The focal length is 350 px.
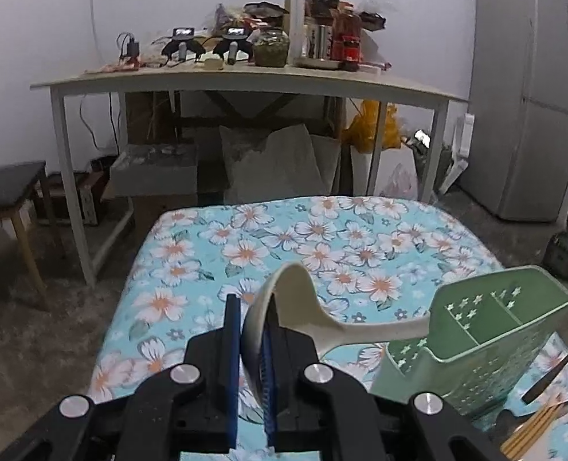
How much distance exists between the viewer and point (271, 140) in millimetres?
1452

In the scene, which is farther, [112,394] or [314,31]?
[314,31]

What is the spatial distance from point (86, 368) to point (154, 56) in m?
1.191

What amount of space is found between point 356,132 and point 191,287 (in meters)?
1.590

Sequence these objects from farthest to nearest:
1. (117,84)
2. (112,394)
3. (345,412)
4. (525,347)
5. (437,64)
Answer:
1. (437,64)
2. (117,84)
3. (112,394)
4. (525,347)
5. (345,412)

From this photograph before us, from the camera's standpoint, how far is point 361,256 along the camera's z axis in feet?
1.729

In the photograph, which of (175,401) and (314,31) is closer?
(175,401)

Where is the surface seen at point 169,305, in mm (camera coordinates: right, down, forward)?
(-134, 90, 398)

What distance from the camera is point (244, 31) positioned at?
3.950 feet

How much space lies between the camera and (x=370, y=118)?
1791mm

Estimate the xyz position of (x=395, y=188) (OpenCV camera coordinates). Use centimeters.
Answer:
(54.6, -20.0, 166.0)

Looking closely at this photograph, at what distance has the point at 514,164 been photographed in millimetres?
1710

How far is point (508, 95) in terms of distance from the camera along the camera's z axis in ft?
5.444

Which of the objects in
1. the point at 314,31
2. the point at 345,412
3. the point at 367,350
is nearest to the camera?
the point at 345,412

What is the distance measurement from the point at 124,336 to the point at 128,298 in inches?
2.78

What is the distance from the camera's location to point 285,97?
1743 mm

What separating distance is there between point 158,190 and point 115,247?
0.452m

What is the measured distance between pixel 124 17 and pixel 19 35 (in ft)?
2.672

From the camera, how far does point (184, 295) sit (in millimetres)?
418

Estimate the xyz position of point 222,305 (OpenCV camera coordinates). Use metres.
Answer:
(-0.073, 0.091, 0.414)

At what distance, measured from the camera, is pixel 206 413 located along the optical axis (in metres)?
0.070

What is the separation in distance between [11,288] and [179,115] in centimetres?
136.0
